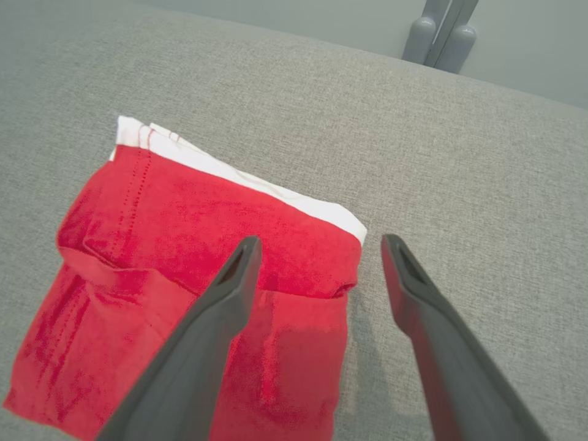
Operator: how far is the spot at pixel (288, 134) from the spot at pixel (50, 251) in real life
Robot: 18.5 cm
Operator: What is the depth value of the spot at pixel (40, 78)?
Robot: 26.9 cm
Operator: Estimate the distance between the camera and the spot at pixel (50, 251).
Robot: 20.8 cm
Operator: Quick one: depth of the spot at pixel (563, 218)?
Robot: 20.6 cm
